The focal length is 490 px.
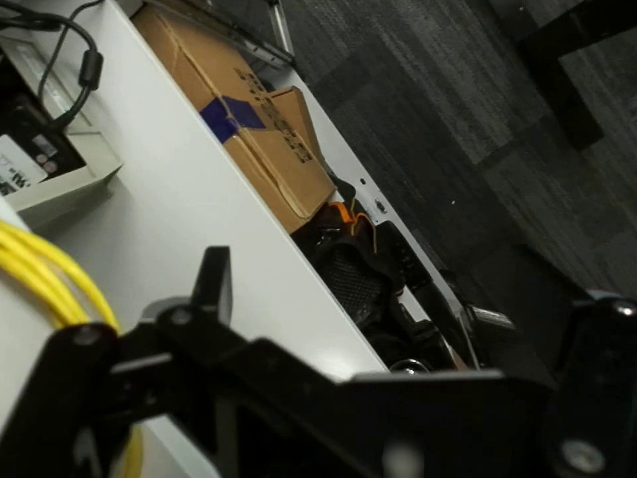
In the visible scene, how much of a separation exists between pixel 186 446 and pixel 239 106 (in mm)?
527

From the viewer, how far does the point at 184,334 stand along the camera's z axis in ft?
0.34

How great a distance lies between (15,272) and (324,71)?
1469 mm

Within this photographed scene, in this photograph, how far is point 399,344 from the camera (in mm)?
757

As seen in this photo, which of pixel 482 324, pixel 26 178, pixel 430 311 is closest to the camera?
pixel 26 178

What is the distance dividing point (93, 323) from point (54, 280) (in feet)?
0.28

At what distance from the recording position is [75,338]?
10.0 cm

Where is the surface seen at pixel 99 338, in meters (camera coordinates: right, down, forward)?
(-0.046, 0.021, 0.101)

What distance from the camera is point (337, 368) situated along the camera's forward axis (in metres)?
0.53

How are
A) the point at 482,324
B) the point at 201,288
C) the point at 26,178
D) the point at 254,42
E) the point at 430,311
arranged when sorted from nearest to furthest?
the point at 201,288 → the point at 26,178 → the point at 254,42 → the point at 430,311 → the point at 482,324

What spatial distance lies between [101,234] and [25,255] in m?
0.39

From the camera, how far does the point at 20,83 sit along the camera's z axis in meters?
0.43

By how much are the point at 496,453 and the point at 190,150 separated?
47.3 centimetres

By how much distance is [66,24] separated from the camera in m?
0.43

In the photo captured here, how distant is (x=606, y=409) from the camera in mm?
78

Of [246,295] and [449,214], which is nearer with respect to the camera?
[246,295]

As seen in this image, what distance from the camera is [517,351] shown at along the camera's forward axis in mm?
1248

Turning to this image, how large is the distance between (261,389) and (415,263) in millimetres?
1075

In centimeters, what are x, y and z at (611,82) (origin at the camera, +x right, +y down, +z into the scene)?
(82.6, -44.2, 142.4)

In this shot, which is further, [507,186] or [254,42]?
[507,186]

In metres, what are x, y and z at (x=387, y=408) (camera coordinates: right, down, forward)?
(0.011, 0.028, 0.082)

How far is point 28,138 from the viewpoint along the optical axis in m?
0.40

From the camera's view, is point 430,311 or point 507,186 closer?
point 430,311
